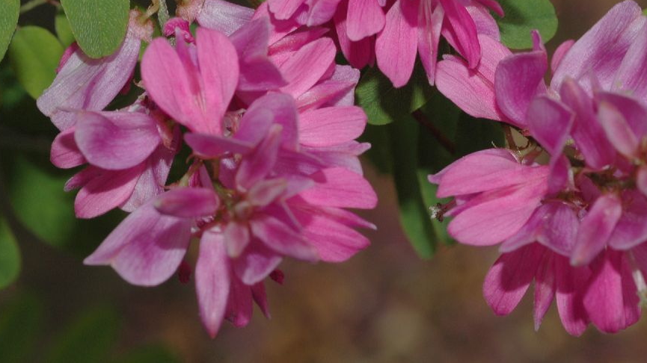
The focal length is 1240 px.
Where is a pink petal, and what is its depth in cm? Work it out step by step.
Location: (212, 281)
Endpoints: (212, 230), (212, 337)
Size in the image = 337 - 230 = 107 px
Real size ≈ 1.4 cm
Depth = focal length · real size / size in the image = 1240 · 1.4 / 107 = 16.2 cm
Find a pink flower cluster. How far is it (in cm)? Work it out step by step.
Location: (593, 170)
Endpoints: (568, 332), (620, 4)
Size in the image = √((620 - 568)² + (332 - 4)²) = 332 px
Real size ≈ 4.5 cm
Depth = focal length · real size / size in the image = 1240 · 4.5 / 332 = 16.8 cm
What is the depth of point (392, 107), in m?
0.192
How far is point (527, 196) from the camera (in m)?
0.168
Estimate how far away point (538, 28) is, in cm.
20.7
